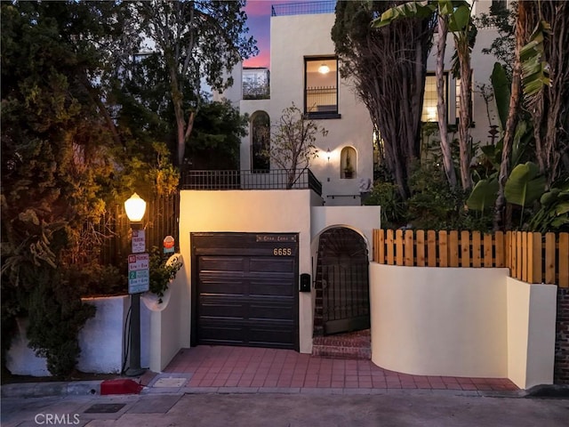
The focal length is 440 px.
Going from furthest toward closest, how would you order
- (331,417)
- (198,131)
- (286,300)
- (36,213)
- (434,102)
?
(434,102)
(198,131)
(286,300)
(36,213)
(331,417)

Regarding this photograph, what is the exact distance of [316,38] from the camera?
1375 centimetres

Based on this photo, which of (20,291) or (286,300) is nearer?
(20,291)

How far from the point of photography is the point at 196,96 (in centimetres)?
1096

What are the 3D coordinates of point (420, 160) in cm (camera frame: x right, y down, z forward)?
(361, -140, 1167)

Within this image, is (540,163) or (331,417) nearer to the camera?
(331,417)

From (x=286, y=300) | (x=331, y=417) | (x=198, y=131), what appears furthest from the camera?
(x=198, y=131)

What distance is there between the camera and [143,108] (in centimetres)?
933

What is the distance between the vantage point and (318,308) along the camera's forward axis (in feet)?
31.3

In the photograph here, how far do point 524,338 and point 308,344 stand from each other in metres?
3.87

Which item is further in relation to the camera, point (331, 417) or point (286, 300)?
point (286, 300)

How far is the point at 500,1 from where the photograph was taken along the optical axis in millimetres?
13555

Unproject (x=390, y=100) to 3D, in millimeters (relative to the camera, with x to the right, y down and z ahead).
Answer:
(2833, -3022, 11766)

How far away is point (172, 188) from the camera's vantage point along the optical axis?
9.41 m

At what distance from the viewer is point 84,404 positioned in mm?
6656

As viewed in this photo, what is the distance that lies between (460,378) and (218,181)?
665cm

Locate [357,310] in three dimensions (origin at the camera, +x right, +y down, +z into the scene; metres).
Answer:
(1.59, 2.10, 9.54)

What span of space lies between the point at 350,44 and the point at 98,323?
9265 millimetres

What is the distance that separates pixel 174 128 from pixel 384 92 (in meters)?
5.56

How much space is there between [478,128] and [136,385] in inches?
465

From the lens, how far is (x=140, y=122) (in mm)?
9594

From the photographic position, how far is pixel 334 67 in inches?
551

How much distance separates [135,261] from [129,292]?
1.74 ft
